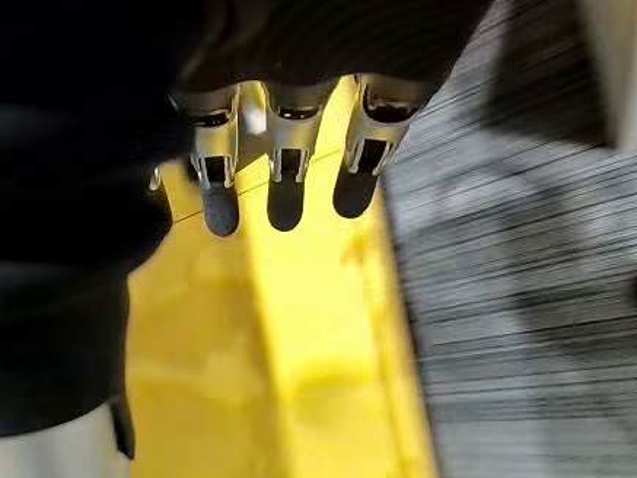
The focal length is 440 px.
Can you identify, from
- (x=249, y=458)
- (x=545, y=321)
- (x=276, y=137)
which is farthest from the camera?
(x=545, y=321)

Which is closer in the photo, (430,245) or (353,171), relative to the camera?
(353,171)

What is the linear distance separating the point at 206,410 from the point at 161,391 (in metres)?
0.066

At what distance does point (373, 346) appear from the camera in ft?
1.380

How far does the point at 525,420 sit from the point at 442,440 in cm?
10.3

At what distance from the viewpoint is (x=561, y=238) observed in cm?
53.3

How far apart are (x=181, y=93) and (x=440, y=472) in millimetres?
620

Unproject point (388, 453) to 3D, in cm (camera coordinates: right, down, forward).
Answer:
(6.6, 20.2, 40.3)

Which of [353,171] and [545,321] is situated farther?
[545,321]

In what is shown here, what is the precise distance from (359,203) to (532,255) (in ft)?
1.473

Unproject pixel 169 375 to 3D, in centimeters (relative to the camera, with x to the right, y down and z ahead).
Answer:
(-16.2, 14.9, 45.3)

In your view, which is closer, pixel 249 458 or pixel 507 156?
pixel 249 458

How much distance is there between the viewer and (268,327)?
458 mm

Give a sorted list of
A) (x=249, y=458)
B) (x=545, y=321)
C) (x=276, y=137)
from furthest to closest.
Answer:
(x=545, y=321) > (x=249, y=458) > (x=276, y=137)

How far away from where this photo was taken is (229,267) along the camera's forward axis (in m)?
0.444

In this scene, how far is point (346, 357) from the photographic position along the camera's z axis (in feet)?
1.413

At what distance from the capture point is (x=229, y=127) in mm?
119

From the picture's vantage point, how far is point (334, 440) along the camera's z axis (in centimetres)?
42.7

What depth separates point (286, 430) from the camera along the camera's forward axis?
17.65 inches

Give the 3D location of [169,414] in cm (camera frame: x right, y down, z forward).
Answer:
(-16.3, 19.3, 44.9)

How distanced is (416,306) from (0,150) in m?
0.592

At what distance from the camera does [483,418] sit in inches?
21.69

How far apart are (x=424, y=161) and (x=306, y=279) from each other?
0.255 metres
